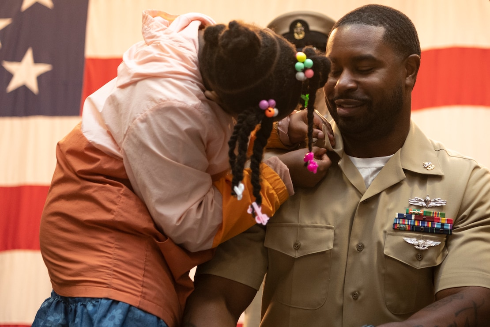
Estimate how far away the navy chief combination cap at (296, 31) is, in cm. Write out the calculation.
Edge pixels: (267, 26), (333, 25)
Actual size ≈ 15.7 cm
Size in the image = √((333 − 267)² + (26 − 25)²) = 66 px
Focal length ≈ 2060 px
Distance from the camera = focal length × actual size ÷ size in the image = 2060 × 15.7 ÷ 66 = 490.0 cm
